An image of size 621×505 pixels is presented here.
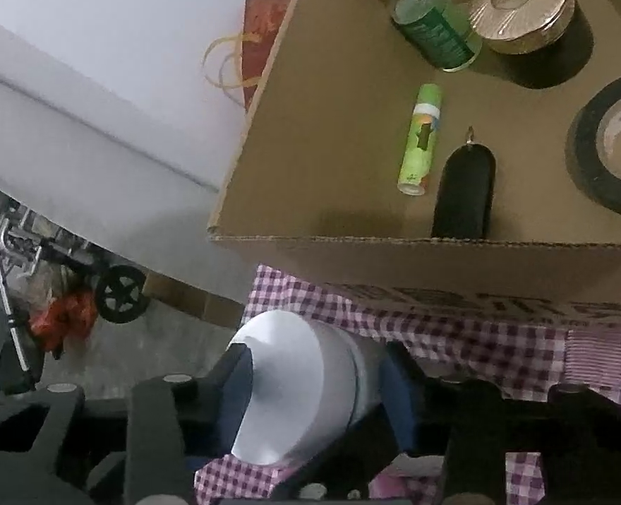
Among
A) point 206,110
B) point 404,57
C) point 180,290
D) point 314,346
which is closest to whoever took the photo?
point 314,346

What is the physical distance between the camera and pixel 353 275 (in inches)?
7.52

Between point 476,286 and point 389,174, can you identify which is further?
point 389,174

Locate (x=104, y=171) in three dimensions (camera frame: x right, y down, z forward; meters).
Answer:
(-0.370, -0.143, 0.884)

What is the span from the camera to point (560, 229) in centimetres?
21.0

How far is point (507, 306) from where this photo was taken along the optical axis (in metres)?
0.179

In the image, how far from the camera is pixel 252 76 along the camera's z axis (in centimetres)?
75.1

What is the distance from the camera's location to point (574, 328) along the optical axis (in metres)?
0.189

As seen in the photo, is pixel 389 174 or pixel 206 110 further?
pixel 206 110

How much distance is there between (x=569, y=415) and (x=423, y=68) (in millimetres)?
255

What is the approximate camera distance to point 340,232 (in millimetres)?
245

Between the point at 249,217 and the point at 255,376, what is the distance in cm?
8.3

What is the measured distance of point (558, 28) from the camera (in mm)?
205

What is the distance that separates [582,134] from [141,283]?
1275 mm

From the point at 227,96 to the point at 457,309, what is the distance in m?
0.751

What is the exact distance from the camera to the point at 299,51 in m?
0.225

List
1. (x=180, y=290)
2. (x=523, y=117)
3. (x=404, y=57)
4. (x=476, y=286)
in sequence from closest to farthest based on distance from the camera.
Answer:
(x=476, y=286) → (x=523, y=117) → (x=404, y=57) → (x=180, y=290)

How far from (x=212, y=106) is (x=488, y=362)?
29.38 inches

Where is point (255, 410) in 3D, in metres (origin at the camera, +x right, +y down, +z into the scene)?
(-0.015, 0.043, 0.139)

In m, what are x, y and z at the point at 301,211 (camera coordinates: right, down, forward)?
(-0.004, -0.018, 0.228)

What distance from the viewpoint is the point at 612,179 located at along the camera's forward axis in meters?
0.187

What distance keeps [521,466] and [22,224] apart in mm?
1278

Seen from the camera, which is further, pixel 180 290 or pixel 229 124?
pixel 180 290
